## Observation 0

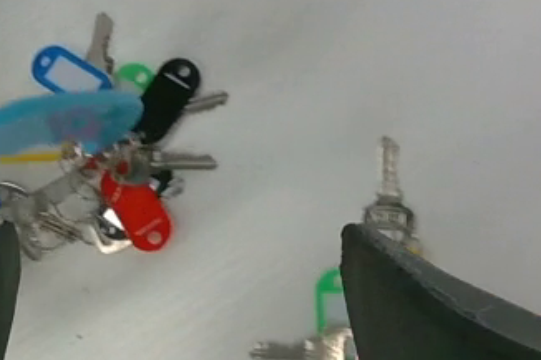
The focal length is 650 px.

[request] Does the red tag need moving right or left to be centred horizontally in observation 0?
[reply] Right
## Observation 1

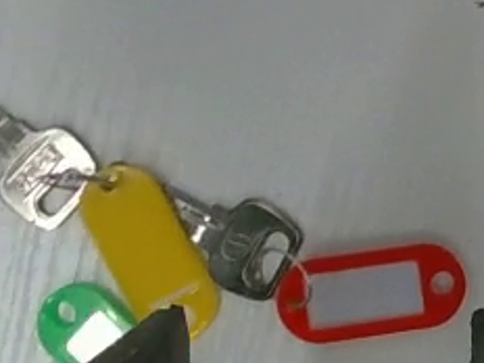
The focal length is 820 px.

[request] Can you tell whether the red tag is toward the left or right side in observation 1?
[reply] Right
